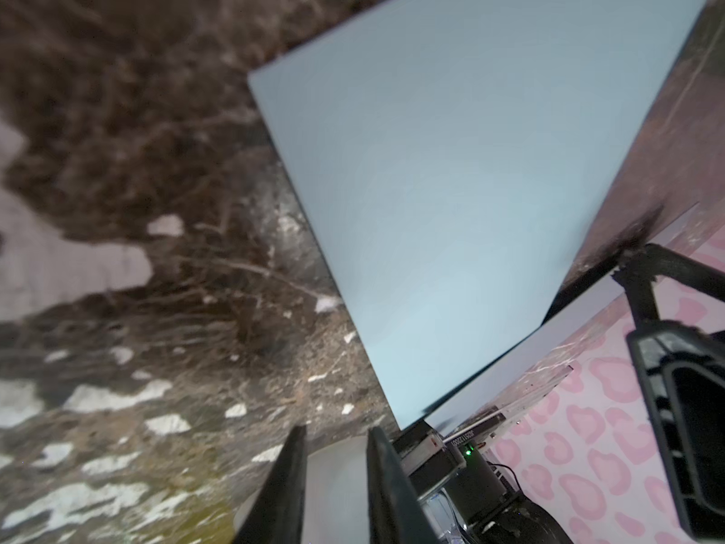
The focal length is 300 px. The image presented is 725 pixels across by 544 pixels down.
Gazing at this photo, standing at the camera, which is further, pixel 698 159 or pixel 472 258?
pixel 698 159

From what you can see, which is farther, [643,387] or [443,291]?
[643,387]

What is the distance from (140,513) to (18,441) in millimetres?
72

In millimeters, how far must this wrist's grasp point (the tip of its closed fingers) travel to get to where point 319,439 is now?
73

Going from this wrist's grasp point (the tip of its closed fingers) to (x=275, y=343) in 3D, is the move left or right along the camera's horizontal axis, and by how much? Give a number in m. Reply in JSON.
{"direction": "left", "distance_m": 0.019}

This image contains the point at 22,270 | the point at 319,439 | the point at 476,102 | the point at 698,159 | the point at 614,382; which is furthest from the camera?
the point at 614,382

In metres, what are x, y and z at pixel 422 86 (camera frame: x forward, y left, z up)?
(0.061, -0.011, 0.034)

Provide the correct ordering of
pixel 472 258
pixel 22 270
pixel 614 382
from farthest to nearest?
pixel 614 382
pixel 472 258
pixel 22 270

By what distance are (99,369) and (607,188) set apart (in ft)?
0.627

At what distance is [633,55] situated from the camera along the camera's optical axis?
3.56 inches

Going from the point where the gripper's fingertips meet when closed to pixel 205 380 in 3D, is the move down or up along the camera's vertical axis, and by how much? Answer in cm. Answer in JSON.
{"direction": "up", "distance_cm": 2.1}

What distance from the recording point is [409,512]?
6.5cm

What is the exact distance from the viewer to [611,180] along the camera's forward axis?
0.138m

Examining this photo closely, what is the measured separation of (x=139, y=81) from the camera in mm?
39

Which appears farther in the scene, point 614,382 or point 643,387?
point 614,382

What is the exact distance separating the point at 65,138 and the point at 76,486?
10.0cm

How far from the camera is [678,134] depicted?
0.478 ft

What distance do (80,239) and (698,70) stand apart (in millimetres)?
189

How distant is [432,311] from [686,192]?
0.206 m

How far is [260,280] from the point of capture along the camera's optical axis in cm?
7.2

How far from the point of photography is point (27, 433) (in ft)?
0.208

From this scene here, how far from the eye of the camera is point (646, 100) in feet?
0.366

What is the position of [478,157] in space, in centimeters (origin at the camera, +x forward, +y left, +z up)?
(8.2, -3.0, 2.8)

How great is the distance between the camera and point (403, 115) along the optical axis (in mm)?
63

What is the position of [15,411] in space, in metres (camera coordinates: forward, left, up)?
(0.058, 0.074, -0.028)

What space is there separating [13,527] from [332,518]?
122 mm

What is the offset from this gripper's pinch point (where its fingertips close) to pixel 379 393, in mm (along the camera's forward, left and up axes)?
(65, -16, -9)
